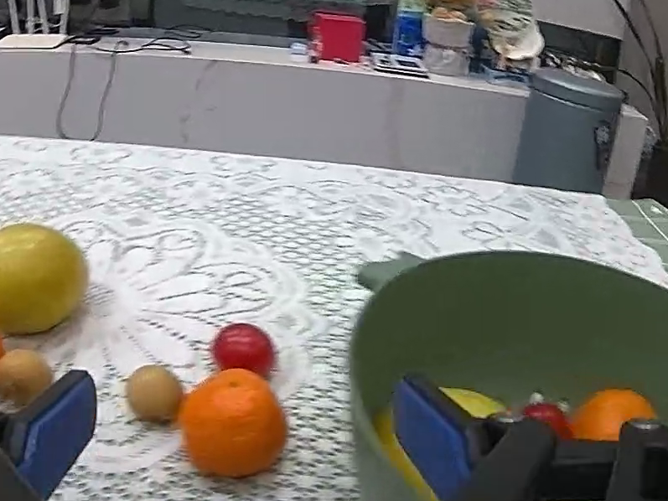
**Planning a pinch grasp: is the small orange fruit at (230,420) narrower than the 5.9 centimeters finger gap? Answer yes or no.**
yes

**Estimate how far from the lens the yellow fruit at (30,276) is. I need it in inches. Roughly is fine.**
about 12 inches

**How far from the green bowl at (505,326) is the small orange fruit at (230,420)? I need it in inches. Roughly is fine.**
about 6 inches

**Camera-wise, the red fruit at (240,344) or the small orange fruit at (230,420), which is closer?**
the small orange fruit

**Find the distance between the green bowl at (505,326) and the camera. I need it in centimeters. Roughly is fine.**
about 28 centimeters

